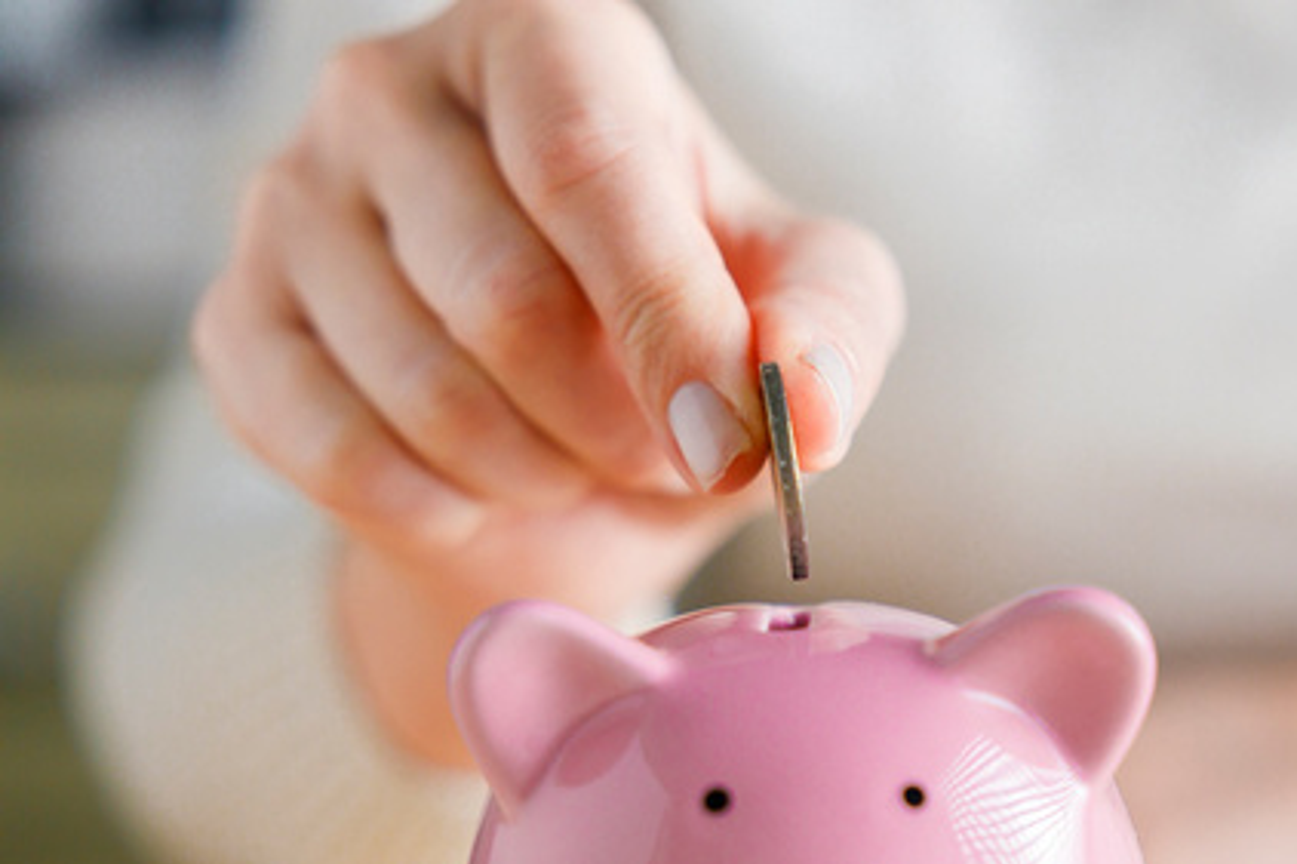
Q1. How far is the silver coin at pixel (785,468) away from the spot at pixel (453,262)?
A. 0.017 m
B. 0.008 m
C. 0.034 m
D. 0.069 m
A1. D. 0.069 m

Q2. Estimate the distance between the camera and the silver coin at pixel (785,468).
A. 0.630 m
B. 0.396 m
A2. B. 0.396 m

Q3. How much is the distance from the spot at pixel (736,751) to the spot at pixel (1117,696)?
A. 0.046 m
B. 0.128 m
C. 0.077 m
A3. A. 0.046 m

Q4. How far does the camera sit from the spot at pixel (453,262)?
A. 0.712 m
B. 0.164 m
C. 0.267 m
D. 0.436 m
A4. D. 0.436 m

